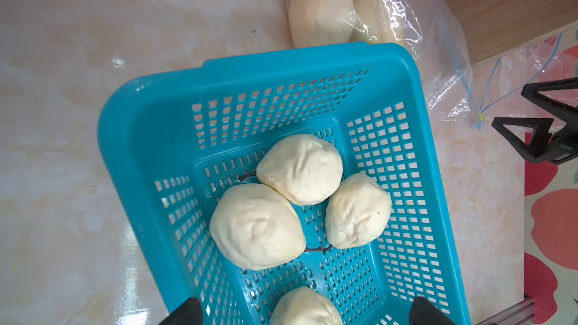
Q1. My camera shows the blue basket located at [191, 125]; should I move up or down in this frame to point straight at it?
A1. up

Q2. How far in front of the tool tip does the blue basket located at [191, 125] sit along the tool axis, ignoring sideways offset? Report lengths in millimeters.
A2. 103 mm

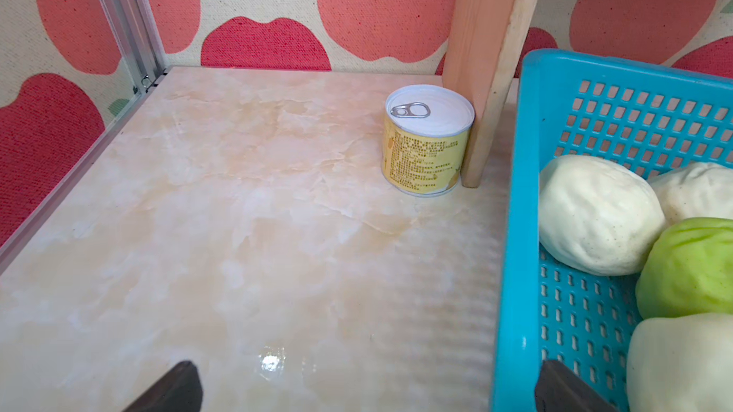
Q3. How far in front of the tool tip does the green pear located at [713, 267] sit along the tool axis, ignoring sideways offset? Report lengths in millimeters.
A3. 84 mm

